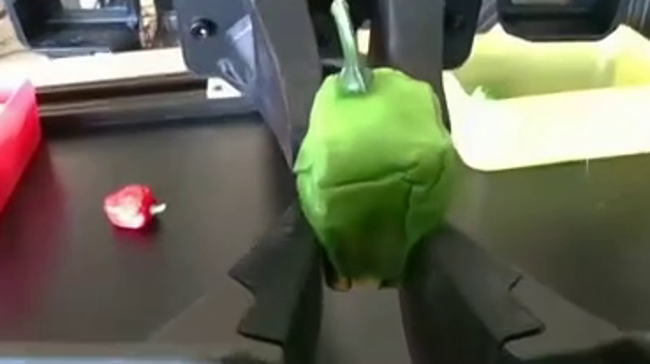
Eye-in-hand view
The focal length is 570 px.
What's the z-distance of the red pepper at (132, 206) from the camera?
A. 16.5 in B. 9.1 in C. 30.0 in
A.
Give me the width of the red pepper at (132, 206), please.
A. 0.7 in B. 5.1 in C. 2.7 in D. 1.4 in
D.
